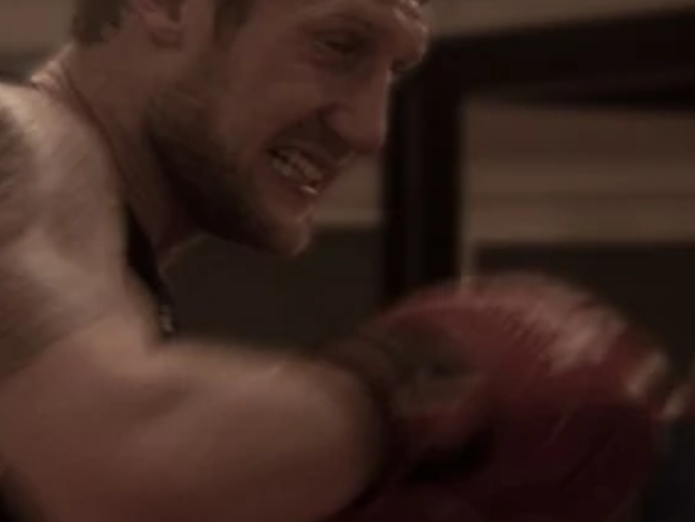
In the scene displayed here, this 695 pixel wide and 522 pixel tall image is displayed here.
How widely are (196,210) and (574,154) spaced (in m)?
4.28

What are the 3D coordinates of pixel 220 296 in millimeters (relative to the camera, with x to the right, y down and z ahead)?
(-251, 70, 5859)

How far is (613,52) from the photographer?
406 cm

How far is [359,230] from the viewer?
5.87 m

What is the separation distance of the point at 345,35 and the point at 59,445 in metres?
0.34

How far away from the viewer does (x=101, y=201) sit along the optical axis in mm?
1364

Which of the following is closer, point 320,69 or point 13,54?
point 320,69

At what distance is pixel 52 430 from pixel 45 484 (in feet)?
0.07

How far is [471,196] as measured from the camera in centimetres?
580

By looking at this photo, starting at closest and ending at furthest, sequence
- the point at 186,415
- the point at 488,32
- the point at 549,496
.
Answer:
the point at 186,415 < the point at 549,496 < the point at 488,32

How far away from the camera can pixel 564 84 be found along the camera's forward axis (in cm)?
416

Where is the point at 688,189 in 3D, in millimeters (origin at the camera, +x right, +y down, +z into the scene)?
(658, -139, 5750)

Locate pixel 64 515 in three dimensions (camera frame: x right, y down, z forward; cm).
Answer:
(-12, 11, 124)

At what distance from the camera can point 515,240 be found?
5815 millimetres

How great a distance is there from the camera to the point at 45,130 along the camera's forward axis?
136cm

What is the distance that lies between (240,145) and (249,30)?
2.3 inches

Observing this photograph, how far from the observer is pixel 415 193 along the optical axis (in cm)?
435

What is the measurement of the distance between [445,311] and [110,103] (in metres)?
0.23

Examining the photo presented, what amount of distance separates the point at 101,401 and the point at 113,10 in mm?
341

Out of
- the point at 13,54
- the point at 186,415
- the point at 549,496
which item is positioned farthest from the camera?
the point at 13,54

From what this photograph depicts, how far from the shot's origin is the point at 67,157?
1.36 m

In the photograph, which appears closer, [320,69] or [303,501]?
[303,501]
